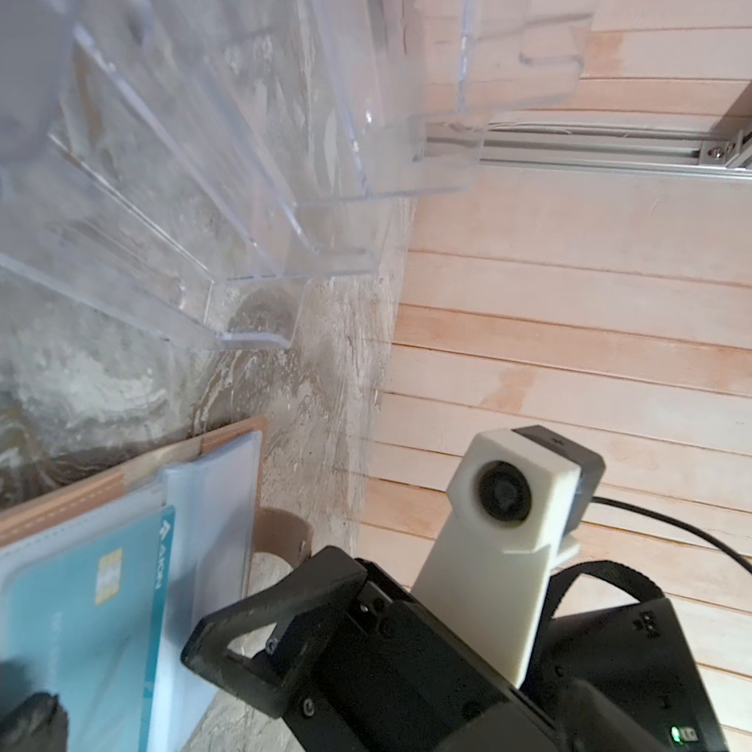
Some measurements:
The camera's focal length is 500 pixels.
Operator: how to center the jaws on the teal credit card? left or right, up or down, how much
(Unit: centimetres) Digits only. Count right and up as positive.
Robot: (-5.0, 0.6)
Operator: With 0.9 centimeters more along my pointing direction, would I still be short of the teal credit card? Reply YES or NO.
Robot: YES
